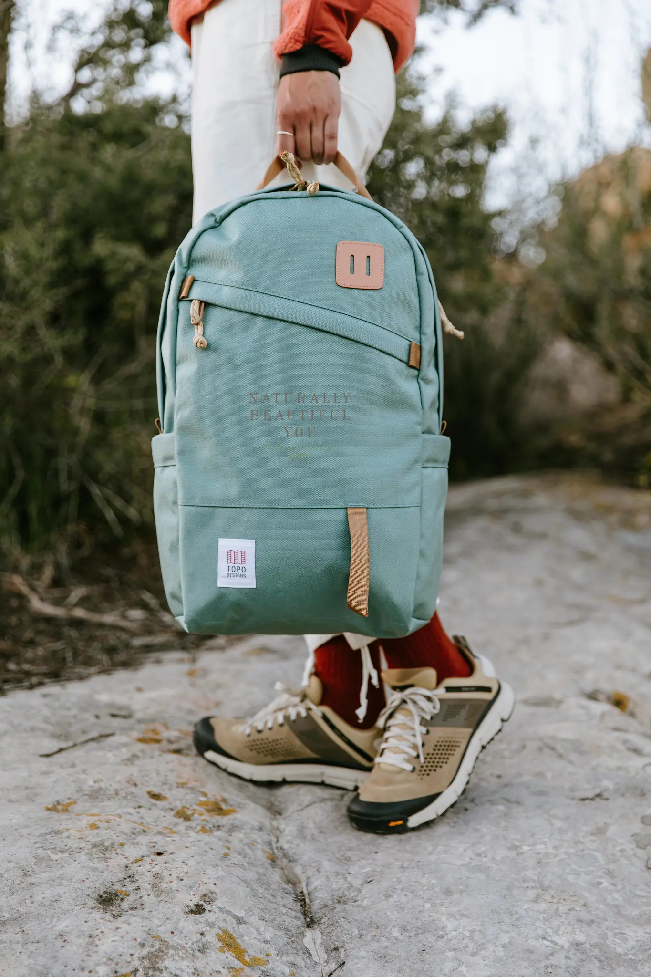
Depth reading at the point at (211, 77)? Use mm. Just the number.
1192

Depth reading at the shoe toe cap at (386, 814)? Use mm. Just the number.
1134

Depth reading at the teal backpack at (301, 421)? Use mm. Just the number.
1063

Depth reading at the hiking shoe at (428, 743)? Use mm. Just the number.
1190

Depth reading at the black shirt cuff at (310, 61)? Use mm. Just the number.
1120

